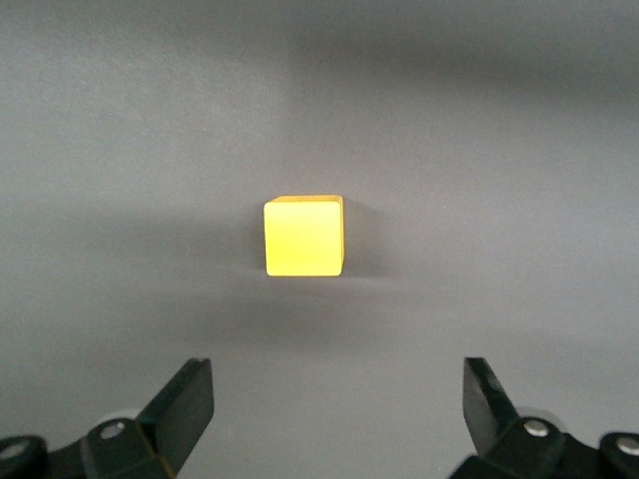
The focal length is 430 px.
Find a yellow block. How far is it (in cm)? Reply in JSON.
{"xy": [303, 226], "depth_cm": 27.8}
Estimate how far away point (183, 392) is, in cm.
12.7
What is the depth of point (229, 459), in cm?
35.8
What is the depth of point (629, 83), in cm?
31.6
